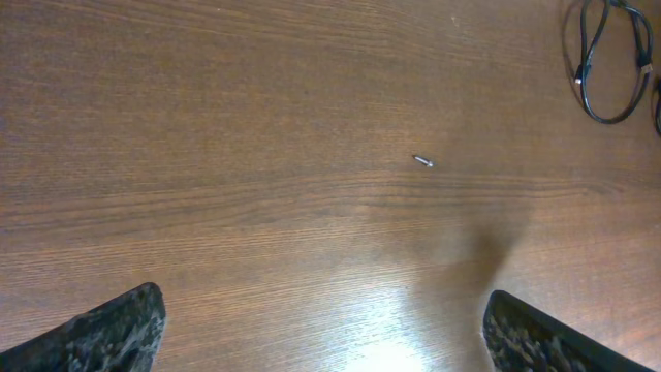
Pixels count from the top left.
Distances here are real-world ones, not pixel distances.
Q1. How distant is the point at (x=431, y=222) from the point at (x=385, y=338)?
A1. ~13.4 cm.

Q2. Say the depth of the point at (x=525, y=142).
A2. ~44.6 cm.

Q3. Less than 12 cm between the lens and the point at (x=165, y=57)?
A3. No.

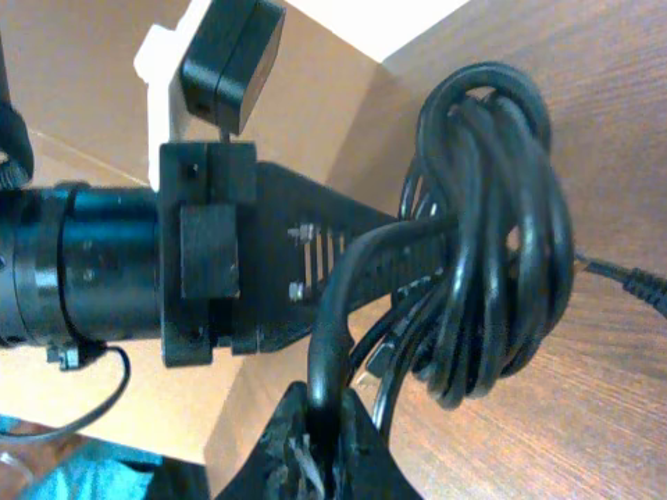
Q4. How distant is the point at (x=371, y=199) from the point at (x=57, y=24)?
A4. ~54.7 cm.

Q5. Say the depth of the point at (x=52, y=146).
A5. ~68.4 cm.

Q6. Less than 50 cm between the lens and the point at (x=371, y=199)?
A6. No.

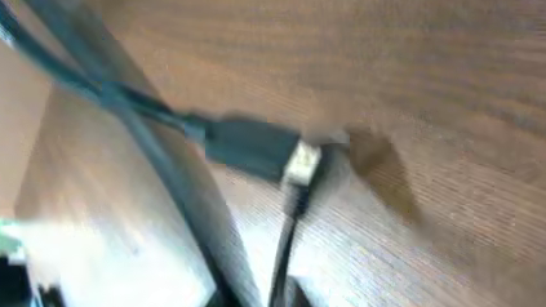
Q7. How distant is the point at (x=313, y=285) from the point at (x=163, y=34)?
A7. ~32.0 cm.

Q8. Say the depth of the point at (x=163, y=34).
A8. ~43.2 cm.

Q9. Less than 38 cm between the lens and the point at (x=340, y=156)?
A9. Yes.

